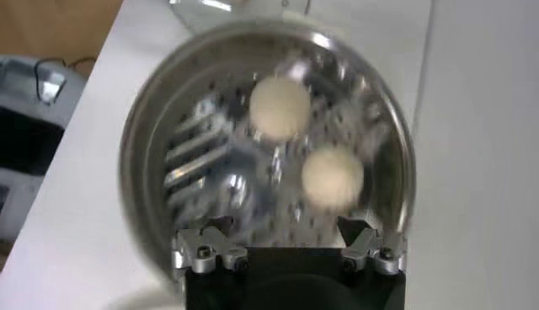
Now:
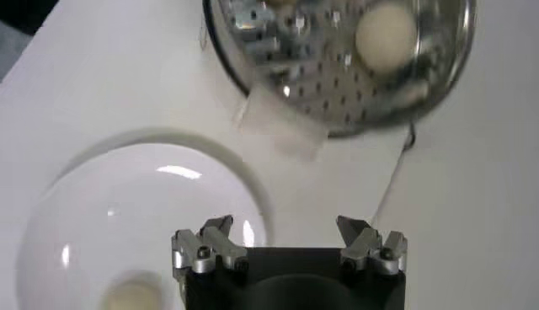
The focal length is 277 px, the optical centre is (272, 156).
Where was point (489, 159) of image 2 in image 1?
[496, 202]
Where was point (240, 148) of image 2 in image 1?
hidden
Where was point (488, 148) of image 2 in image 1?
[493, 191]
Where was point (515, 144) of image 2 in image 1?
[522, 179]
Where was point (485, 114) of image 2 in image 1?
[481, 156]
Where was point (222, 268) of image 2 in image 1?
on the gripper
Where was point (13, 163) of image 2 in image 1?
out of view
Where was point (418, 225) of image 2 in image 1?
[430, 289]
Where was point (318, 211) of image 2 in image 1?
hidden
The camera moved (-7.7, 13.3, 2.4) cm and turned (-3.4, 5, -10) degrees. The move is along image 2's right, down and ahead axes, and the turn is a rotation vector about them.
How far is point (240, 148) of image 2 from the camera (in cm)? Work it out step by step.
Same point in image 1: hidden, so can't triangulate
Estimated depth ≈ 43.1 cm
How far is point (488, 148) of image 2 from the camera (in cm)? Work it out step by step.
Same point in image 1: (493, 191)
Lens distortion: small
Without the rotation = (493, 191) rotated by (3.4, -5, 10) degrees = (447, 206)
Disparity in y = 206 - 148 = 58 px
Pixels from centre = 206 - 156 = 50 px
Depth = (focal length × move down - pixels from centre × move ahead) / disparity = (277 × 13.3 - 50 × 2.4) / 58 = (3684.1 - 120) / 58 = 3564.1 / 58 = 61.4 cm
